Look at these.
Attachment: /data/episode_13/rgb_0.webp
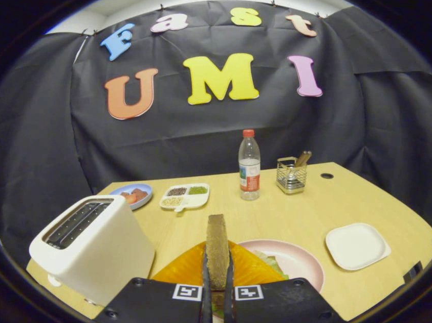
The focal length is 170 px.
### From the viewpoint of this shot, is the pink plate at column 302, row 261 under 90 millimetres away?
No

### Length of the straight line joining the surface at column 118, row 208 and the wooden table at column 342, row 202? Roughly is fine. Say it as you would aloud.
Five hundred seventy-two millimetres

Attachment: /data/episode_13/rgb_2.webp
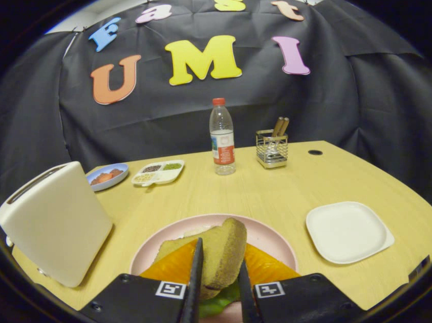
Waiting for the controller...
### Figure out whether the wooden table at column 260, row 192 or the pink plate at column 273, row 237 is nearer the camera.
The pink plate

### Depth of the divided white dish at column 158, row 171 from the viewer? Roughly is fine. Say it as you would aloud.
Five hundred ten millimetres

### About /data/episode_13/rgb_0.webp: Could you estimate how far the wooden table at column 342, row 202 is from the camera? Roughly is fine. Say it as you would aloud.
Three hundred eighty-four millimetres

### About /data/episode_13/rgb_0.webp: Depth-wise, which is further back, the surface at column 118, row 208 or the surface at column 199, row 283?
The surface at column 118, row 208

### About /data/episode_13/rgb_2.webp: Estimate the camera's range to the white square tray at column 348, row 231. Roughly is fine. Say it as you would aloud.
One hundred seventy-four millimetres

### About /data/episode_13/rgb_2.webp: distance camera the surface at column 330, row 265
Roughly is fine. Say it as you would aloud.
One hundred thirty-two millimetres

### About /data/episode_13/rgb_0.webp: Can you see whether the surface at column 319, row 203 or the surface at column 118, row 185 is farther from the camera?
The surface at column 118, row 185

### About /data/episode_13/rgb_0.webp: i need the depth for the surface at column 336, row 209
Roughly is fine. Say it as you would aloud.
Three hundred sixty-one millimetres

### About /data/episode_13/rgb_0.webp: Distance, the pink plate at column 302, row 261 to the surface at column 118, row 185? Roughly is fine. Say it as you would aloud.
Seven hundred ninety millimetres

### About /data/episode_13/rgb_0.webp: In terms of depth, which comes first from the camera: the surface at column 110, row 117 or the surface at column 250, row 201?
The surface at column 250, row 201

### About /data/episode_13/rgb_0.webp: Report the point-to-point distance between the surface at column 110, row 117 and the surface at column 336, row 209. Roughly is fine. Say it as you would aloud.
One thousand seventy-nine millimetres

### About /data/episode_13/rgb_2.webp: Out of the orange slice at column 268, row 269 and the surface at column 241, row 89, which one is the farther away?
The surface at column 241, row 89

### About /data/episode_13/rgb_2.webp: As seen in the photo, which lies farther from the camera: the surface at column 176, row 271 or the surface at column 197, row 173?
The surface at column 197, row 173

